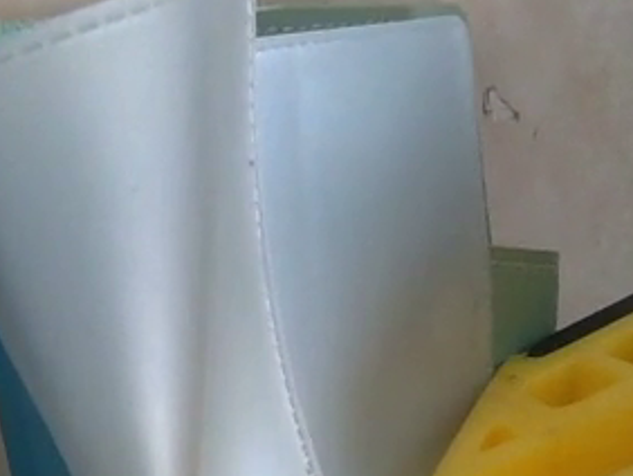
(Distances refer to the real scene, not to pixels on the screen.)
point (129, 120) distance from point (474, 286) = 7 cm
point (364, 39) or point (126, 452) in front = point (126, 452)
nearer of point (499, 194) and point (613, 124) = point (499, 194)
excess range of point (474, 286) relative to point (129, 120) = 6 cm
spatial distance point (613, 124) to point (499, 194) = 5 cm
